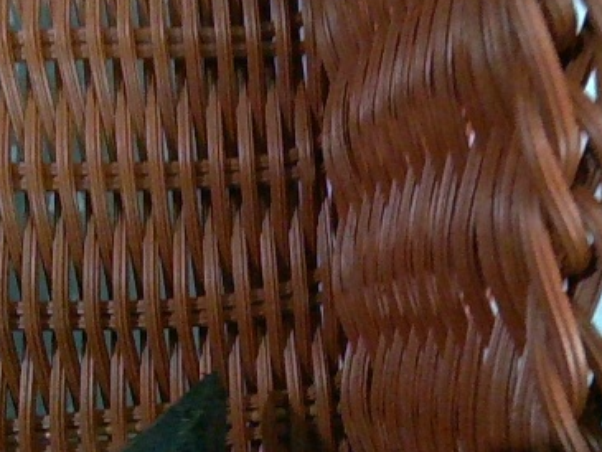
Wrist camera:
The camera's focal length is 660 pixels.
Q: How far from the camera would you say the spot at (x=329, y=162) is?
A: About 13.0 centimeters.
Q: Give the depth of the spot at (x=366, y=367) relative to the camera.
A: About 12.1 centimeters.
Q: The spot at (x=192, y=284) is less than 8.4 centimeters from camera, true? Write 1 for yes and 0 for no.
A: 0
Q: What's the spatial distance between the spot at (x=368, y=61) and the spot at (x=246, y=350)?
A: About 6.1 centimeters.
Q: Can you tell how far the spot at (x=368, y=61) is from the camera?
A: About 11.0 centimeters.
